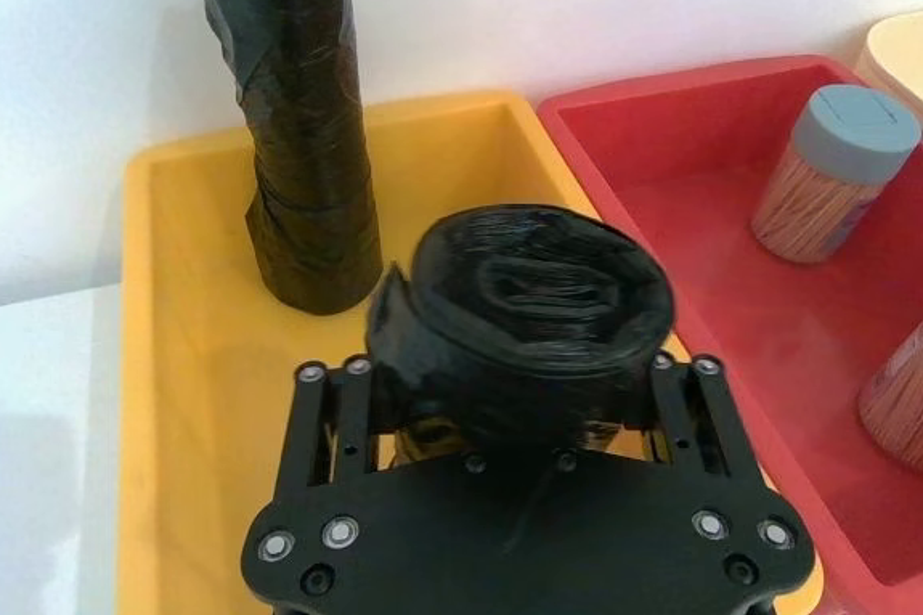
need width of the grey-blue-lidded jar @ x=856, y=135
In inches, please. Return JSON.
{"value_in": 1.9}
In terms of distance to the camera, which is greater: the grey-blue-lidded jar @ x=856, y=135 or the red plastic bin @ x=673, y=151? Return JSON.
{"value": "red plastic bin"}
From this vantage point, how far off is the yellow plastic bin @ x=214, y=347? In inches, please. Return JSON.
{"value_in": 11.3}
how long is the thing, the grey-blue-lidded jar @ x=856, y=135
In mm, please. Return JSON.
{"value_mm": 96}
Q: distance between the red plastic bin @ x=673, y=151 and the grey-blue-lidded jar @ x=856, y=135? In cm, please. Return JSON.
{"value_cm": 9.9}
